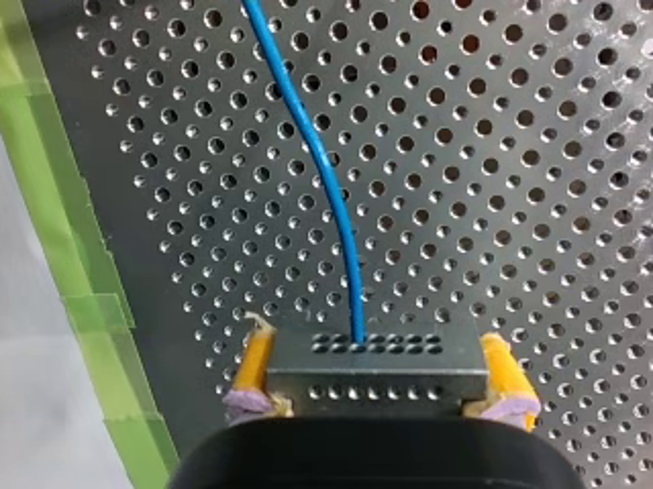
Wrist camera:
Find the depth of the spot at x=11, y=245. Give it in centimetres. 39.1
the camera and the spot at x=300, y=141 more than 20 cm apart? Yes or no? yes
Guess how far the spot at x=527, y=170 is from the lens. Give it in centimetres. 30.7
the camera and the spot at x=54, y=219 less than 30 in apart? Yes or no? yes
